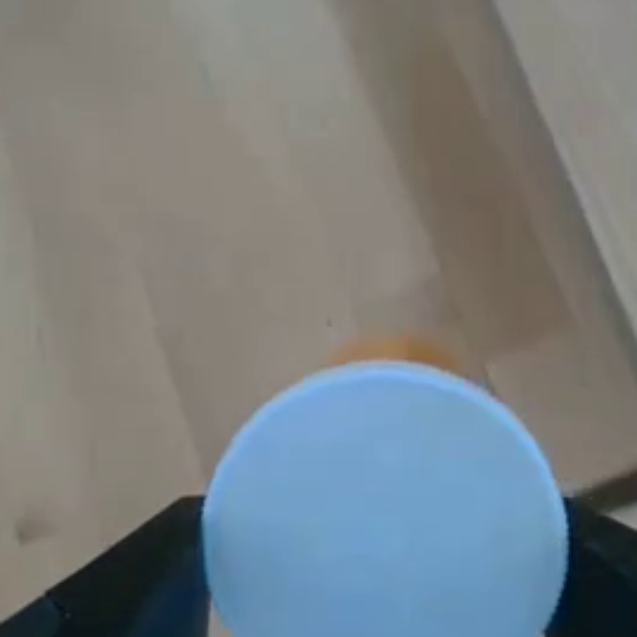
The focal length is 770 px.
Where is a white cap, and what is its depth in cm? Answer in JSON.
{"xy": [387, 519], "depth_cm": 9.1}
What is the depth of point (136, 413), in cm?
36.3
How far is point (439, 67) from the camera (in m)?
0.390
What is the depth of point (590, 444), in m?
0.339
